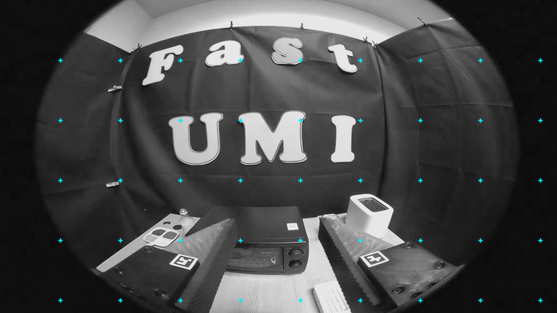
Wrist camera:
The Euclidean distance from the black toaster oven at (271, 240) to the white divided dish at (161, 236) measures 55 cm.
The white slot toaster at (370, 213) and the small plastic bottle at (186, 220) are 65 cm apart.
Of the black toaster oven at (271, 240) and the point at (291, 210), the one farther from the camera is the point at (291, 210).
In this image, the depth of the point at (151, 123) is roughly 75 cm.
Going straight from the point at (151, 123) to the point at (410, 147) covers 160 cm.
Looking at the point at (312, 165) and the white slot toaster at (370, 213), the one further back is the point at (312, 165).
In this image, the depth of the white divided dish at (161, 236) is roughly 52 cm.
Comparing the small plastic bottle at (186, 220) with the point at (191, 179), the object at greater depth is the point at (191, 179).
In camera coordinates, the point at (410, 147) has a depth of 82 cm.
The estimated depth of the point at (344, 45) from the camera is 86 cm.
